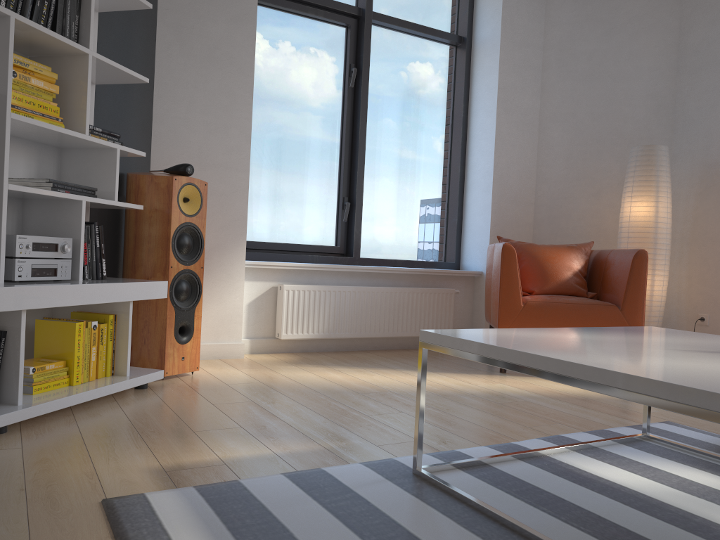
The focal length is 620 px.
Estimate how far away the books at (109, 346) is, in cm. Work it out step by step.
Edge pixels: (96, 312), (96, 378)
True size ~ 29.2 cm
Size in pixels = 378 - 312 = 66 px
Distance = focal length * true size / size in pixels = 620 * 29.2 / 66 = 274.3 cm
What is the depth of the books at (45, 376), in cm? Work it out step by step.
Edge pixels: (23, 382), (67, 372)
True size ~ 17.4 cm
Size in pixels = sqrt((67 - 23)**2 + (382 - 372)**2) = 45 px
Distance = focal length * true size / size in pixels = 620 * 17.4 / 45 = 239.7 cm
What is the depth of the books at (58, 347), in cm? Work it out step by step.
Edge pixels: (70, 320), (71, 385)
True size ~ 26.9 cm
Size in pixels = sqrt((71 - 70)**2 + (385 - 320)**2) = 65 px
Distance = focal length * true size / size in pixels = 620 * 26.9 / 65 = 256.6 cm
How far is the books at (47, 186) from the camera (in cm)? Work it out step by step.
Edge pixels: (8, 178), (96, 192)
True size ~ 36.7 cm
Size in pixels = sqrt((96 - 8)**2 + (192 - 178)**2) = 89 px
Distance = focal length * true size / size in pixels = 620 * 36.7 / 89 = 255.7 cm
